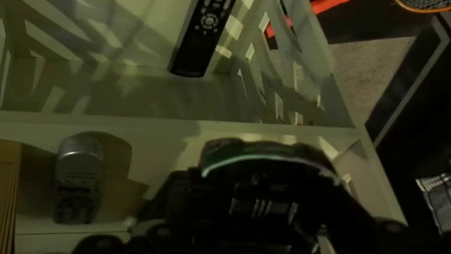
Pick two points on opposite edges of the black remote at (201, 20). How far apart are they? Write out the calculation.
Physical size ≈ 5.8 cm
Opposite edges: (190, 16), (223, 30)
Size in the image = √((223 - 190)² + (30 - 16)²) = 36 px
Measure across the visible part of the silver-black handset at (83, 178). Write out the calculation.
Physical size ≈ 4.2 cm
Opposite edges: (54, 178), (104, 178)
Size in the image = 104 - 54 = 50 px
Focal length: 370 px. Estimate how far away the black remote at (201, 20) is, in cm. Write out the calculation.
Distance = focal length × physical size / size in the image = 370 × 5.8 / 36 = 59.6 cm
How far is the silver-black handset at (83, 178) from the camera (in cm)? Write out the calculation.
Distance = focal length × physical size / size in the image = 370 × 4.2 / 50 = 31.1 cm
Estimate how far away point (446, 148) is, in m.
1.256
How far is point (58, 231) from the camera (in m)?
0.462
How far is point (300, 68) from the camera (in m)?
0.466
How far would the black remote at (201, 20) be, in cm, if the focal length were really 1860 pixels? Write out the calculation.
Distance = focal length × physical size / size in the image = 1860 × 5.8 / 36 = 299.7 cm
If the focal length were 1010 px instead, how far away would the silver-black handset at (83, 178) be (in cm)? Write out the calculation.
Distance = focal length × physical size / size in the image = 1010 × 4.2 / 50 = 84.8 cm
